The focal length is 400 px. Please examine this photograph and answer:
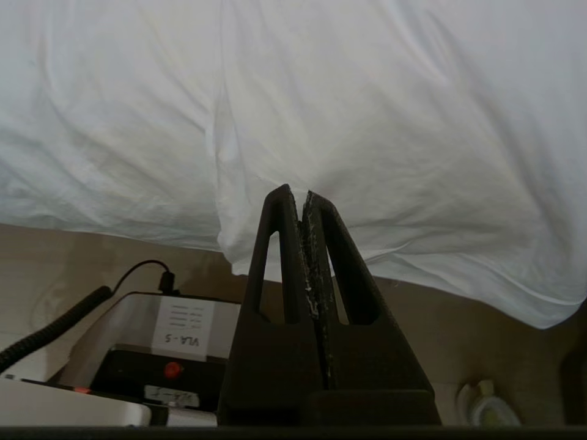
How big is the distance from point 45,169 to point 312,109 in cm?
36.6

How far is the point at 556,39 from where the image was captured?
0.301 metres

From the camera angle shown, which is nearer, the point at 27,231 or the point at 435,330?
the point at 435,330

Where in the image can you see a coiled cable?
(44,333)

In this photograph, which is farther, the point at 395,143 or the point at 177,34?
the point at 177,34

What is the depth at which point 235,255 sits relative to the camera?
473 mm

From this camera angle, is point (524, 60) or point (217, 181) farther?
point (217, 181)

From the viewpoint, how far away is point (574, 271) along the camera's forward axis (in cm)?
36.6

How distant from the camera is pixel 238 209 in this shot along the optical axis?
1.379 ft

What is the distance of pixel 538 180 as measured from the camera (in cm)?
33.7

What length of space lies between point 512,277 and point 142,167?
1.395 feet

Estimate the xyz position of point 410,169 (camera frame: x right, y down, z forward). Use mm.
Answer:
(100, -43, 348)

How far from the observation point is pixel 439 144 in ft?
1.088

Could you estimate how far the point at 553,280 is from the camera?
0.387m

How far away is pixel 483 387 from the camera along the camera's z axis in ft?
2.330

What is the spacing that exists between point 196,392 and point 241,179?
408 millimetres

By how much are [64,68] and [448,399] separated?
0.838 m

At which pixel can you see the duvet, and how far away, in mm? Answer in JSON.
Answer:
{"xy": [398, 121], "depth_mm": 330}

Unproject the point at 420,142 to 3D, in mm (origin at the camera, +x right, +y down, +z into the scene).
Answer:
(104, -64, 333)
